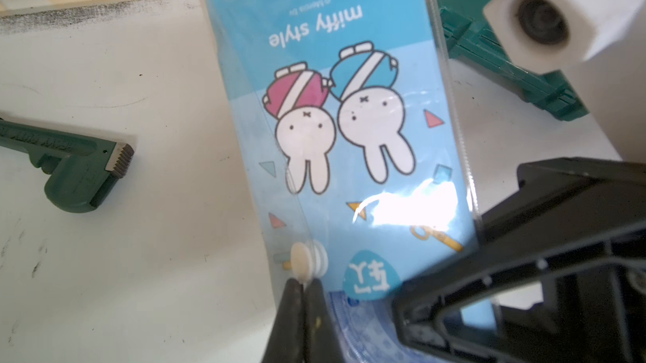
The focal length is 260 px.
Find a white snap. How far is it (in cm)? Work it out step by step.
Location: (308, 262)
Edges: (290, 264), (327, 260)
Apparent size = sqrt((327 - 290)**2 + (264 - 260)**2) = 37 px
Physical size ~ 1.4 cm
Depth = focal length * physical size / apparent size = 260 * 1.4 / 37 = 9.8 cm
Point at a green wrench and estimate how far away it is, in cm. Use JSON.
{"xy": [65, 170], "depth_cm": 21.8}
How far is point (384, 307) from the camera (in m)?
0.10
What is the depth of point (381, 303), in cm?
10.0
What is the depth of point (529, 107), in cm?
35.7
